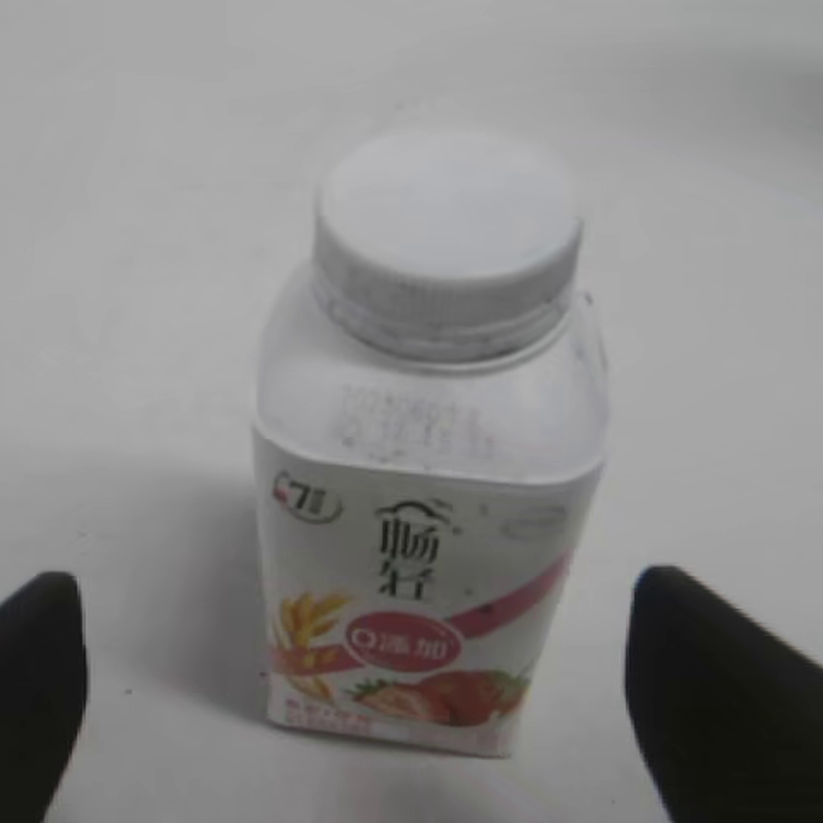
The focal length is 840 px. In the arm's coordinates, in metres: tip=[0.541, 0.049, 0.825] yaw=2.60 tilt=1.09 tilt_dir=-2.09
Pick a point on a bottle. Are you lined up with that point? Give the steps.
Bottle: pixel (427, 549)
Spot straight below the gripper: (363, 786)
Offset right in the picture ≈ 0.011 m
Offset up in the picture ≈ 0.013 m
Picture right, in the arm's axes = (cos(yaw), sin(yaw)) = (cos(2.60), sin(2.60)) = (-0.857, 0.516)
Picture up, in the arm's axes = (-sin(yaw), cos(yaw)) = (-0.516, -0.857)
Move = offset right × picture right + offset up × picture up = 0.011 × (-0.857, 0.516) + 0.013 × (-0.516, -0.857) = (-0.016, -0.005) m
New position = tip + move = (0.541, 0.049) + (-0.016, -0.005) = (0.525, 0.044) m
Length of the move = √((-0.016)² + (-0.005)²) = 0.017 m
Lined up (within 0.02 m)? 0.017 < 0.02, so yes
